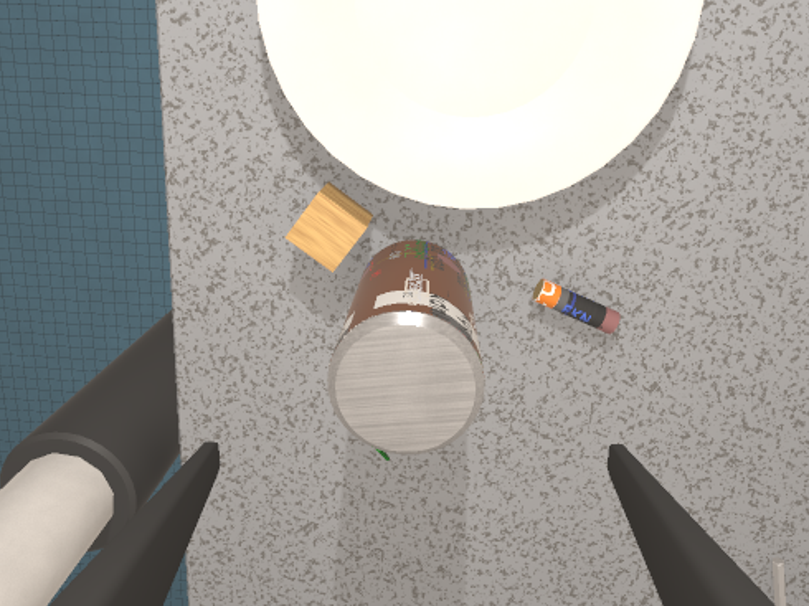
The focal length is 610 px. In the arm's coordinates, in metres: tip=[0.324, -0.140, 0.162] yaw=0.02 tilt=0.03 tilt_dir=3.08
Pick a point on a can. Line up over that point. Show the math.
Can: pixel (408, 352)
Spot straight below the gripper: (425, 234)
Error right in the picture ≈ -0.005 m
Error up in the picture ≈ -0.018 m
Picture right, in the arm's axes = (cos(yaw), sin(yaw)) = (cos(0.02), sin(0.02)) = (1.000, 0.020)
Picture up, in the arm's axes = (-sin(yaw), cos(yaw)) = (-0.020, 1.000)
Move = error right * picture right + error up * picture up = -0.005 * (1.000, 0.020) + (-0.018) * (-0.020, 1.000) = (-0.005, -0.018) m
New position = tip + move = (0.324, -0.140) + (-0.005, -0.018) = (0.319, -0.158) m
Length of the move = sqrt((-0.005)^2 + (-0.018)^2) = 0.019 m
Lined up before moving (within 0.02 m)? 0.019 < 0.02, so yes
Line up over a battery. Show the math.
Battery: pixel (577, 306)
Spot straight below the gripper: (425, 234)
Error right in the picture ≈ 0.088 m
Error up in the picture ≈ -0.039 m
Picture right, in the arm's axes = (cos(yaw), sin(yaw)) = (cos(0.02), sin(0.02)) = (1.000, 0.020)
Picture up, in the arm's axes = (-sin(yaw), cos(yaw)) = (-0.020, 1.000)
Move = error right * picture right + error up * picture up = 0.088 * (1.000, 0.020) + (-0.039) * (-0.020, 1.000) = (0.089, -0.037) m
New position = tip + move = (0.324, -0.140) + (0.089, -0.037) = (0.413, -0.177) m
Length of the move = sqrt(0.089^2 + (-0.037)^2) = 0.096 m
Lined up before moving (within 0.02 m)? 0.096 >= 0.02, so no
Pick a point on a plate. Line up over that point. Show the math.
Plate: pixel (479, 4)
Spot straight below the gripper: (425, 234)
Error right in the picture ≈ 0.029 m
Error up in the picture ≈ 0.127 m
Picture right, in the arm's axes = (cos(yaw), sin(yaw)) = (cos(0.02), sin(0.02)) = (1.000, 0.020)
Picture up, in the arm's axes = (-sin(yaw), cos(yaw)) = (-0.020, 1.000)
Move = error right * picture right + error up * picture up = 0.029 * (1.000, 0.020) + 0.127 * (-0.020, 1.000) = (0.026, 0.128) m
New position = tip + move = (0.324, -0.140) + (0.026, 0.128) = (0.350, -0.012) m
Length of the move = sqrt(0.026^2 + 0.128^2) = 0.131 m
Lined up before moving (within 0.02 m)? 0.131 >= 0.02, so no
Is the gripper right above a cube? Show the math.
Cube: pixel (329, 227)
Spot straight below the gripper: (425, 234)
Error right in the picture ≈ -0.052 m
Error up in the picture ≈ 0.012 m
Picture right, in the arm's axes = (cos(yaw), sin(yaw)) = (cos(0.02), sin(0.02)) = (1.000, 0.020)
Picture up, in the arm's axes = (-sin(yaw), cos(yaw)) = (-0.020, 1.000)
Move = error right * picture right + error up * picture up = -0.052 * (1.000, 0.020) + 0.012 * (-0.020, 1.000) = (-0.052, 0.011) m
New position = tip + move = (0.324, -0.140) + (-0.052, 0.011) = (0.272, -0.129) m
Length of the move = sqrt((-0.052)^2 + 0.011^2) = 0.053 m
Lined up (within 0.02 m)? 0.053 >= 0.02, so no
